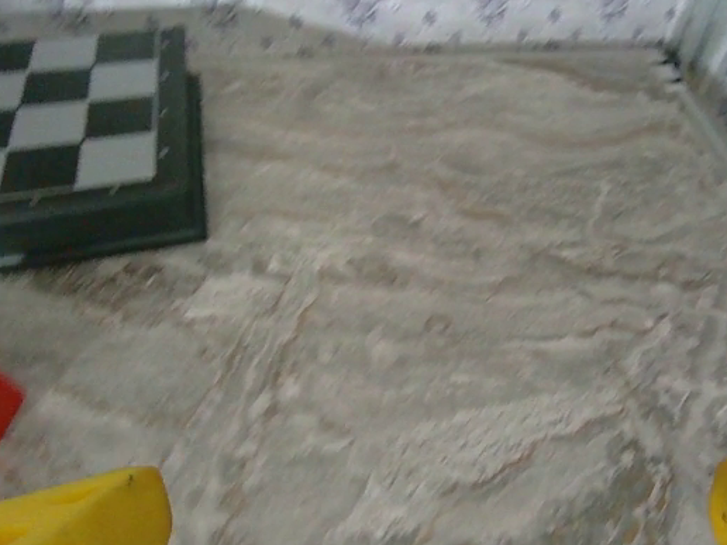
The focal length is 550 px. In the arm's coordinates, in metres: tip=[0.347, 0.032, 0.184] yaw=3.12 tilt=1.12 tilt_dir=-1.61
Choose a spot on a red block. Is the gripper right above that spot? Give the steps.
Red block: pixel (2, 395)
Spot straight below the gripper: below the picture
Error right in the picture ~ -0.198 m
Error up in the picture ~ 0.091 m
Picture right, in the arm's axes = (cos(yaw), sin(yaw)) = (cos(3.12), sin(3.12)) = (-1.000, 0.022)
Picture up, in the arm's axes = (-sin(yaw), cos(yaw)) = (-0.022, -1.000)
Move = error right * picture right + error up * picture up = -0.198 * (-1.000, 0.022) + 0.091 * (-0.022, -1.000) = (0.196, -0.095) m
New position = tip + move = (0.347, 0.032) + (0.196, -0.095) = (0.543, -0.063) m
Distance to move = sqrt(0.196**2 + (-0.095)**2) = 0.218 m
Lined up (within 0.02 m)? 0.218 >= 0.02, so no
